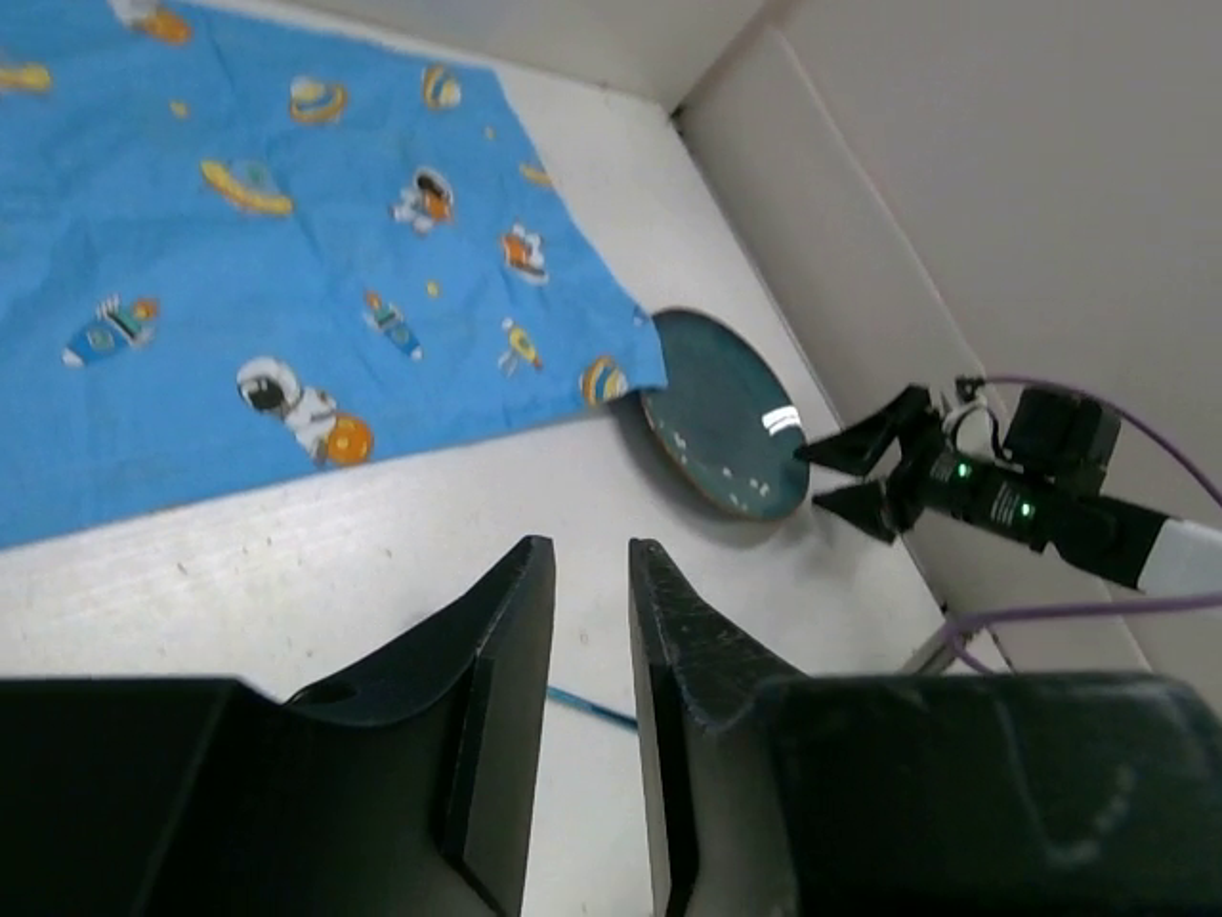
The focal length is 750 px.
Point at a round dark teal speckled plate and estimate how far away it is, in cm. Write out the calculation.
Pixel: (722, 419)
Edge pixels: (657, 329), (793, 511)
Span in the image = sqrt((793 - 657)^2 + (511 - 329)^2) = 227 px
Actual span ≈ 20.6 cm
Depth = focal length * actual span / span in the image = 750 * 20.6 / 227 = 68.1 cm
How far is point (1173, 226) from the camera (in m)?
0.668
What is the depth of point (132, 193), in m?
0.421
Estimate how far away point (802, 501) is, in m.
0.690
